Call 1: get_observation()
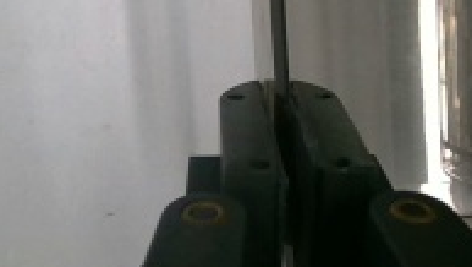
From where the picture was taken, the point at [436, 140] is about sixteen centimetres away.
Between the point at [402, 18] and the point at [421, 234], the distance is ten centimetres.
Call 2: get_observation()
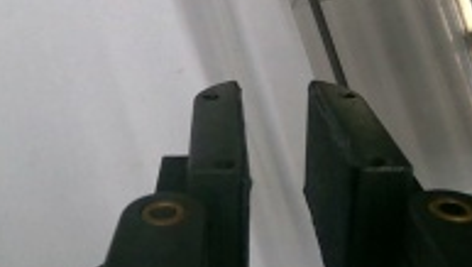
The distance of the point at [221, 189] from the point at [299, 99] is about thirteen centimetres.
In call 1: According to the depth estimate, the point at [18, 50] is fourteen centimetres from the camera.
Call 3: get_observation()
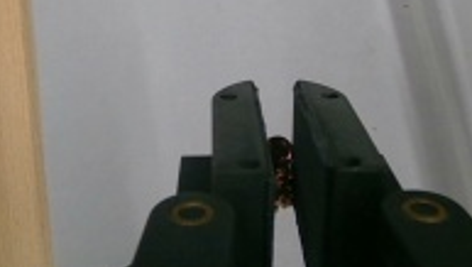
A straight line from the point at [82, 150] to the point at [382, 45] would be eleven centimetres long.
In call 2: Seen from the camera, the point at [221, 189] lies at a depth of eight centimetres.
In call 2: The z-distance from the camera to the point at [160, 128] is nineteen centimetres.
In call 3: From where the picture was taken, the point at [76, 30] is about eighteen centimetres away.
